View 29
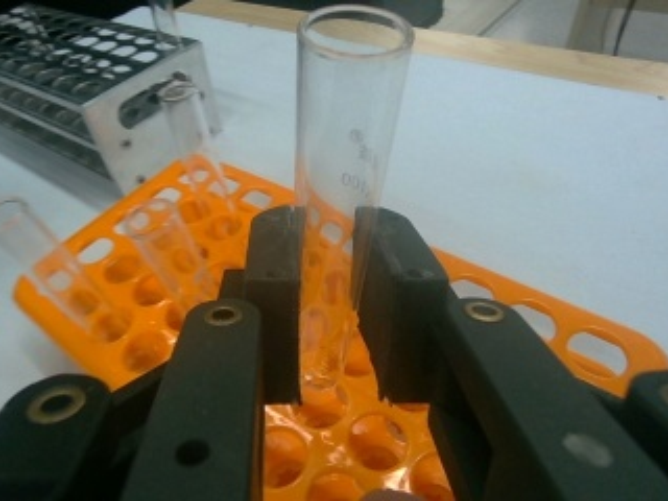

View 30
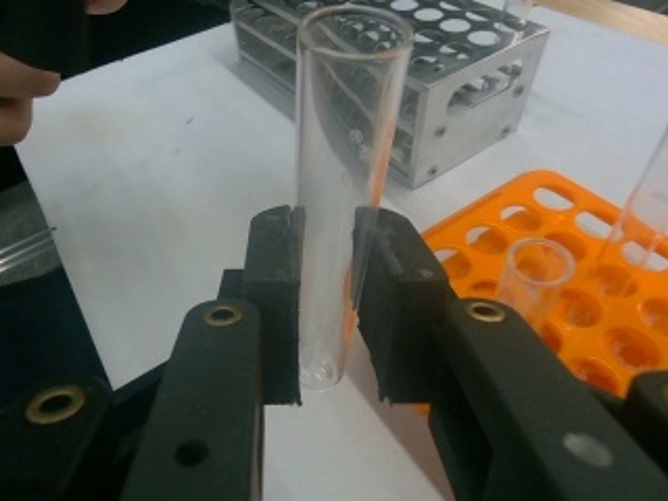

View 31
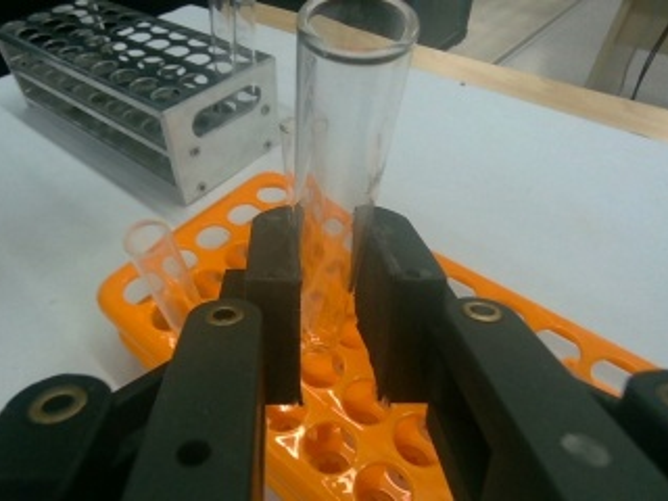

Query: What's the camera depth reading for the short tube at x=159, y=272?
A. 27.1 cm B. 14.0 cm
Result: B
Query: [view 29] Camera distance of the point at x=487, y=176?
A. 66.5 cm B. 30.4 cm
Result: B
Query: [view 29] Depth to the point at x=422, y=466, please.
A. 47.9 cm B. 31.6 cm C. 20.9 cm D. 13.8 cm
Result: D
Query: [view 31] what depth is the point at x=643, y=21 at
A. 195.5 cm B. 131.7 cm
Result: B
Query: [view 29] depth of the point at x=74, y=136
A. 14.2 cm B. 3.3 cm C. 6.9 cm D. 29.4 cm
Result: D
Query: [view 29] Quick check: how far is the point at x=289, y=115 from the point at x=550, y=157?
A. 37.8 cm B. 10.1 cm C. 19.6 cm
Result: C
